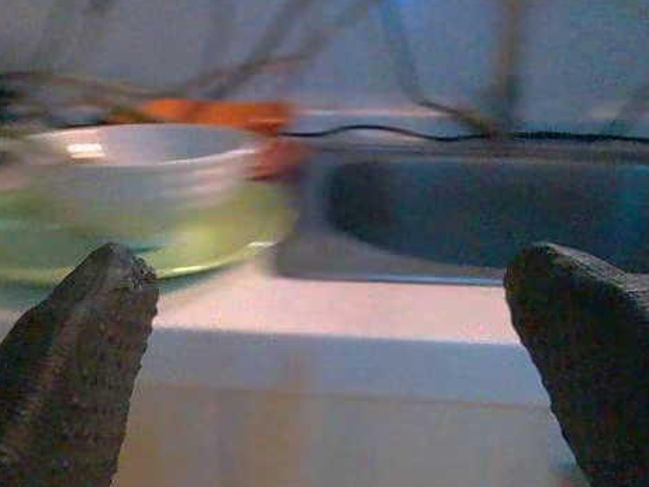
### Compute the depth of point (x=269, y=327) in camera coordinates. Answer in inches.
11.6 inches.

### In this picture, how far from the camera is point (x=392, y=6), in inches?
27.5 inches.

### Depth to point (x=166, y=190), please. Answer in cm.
32.1 centimetres.

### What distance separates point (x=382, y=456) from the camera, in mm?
321 millimetres.

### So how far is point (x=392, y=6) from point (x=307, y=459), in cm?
56.6 centimetres.

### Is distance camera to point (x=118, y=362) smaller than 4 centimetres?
No.

